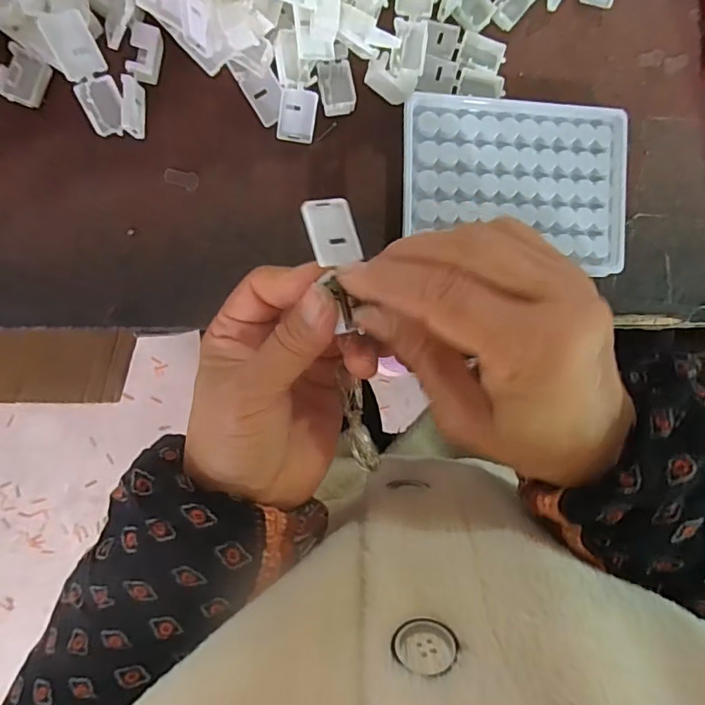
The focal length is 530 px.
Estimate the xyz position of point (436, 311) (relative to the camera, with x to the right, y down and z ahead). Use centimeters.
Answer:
(3.0, -1.5, 18.3)

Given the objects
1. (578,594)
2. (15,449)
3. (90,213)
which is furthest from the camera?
(15,449)

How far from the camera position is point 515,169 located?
0.293 metres

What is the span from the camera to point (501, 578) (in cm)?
21.2

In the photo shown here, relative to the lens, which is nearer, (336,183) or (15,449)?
(336,183)

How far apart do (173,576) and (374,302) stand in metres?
0.146

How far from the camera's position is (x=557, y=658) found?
180 mm

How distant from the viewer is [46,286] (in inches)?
11.51

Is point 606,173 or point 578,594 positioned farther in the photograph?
point 606,173

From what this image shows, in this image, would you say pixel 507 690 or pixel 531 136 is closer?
pixel 507 690

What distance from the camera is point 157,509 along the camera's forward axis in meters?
0.234

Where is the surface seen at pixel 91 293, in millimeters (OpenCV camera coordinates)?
(-137, -32, 293)

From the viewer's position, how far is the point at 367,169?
0.303 metres

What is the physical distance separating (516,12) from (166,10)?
196 millimetres

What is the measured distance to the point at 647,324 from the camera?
1.070ft

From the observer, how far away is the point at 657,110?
0.321 m

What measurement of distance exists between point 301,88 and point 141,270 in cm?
13.1

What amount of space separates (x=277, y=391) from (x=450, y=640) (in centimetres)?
11.6

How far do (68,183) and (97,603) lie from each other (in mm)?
208

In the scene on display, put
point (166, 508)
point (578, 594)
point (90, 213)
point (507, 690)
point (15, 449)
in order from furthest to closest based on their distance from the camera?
point (15, 449) > point (90, 213) > point (166, 508) > point (578, 594) > point (507, 690)

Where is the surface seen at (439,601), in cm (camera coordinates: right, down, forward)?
(3.5, 9.9, 21.2)

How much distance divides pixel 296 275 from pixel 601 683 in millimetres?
181

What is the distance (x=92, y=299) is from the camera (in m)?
0.294
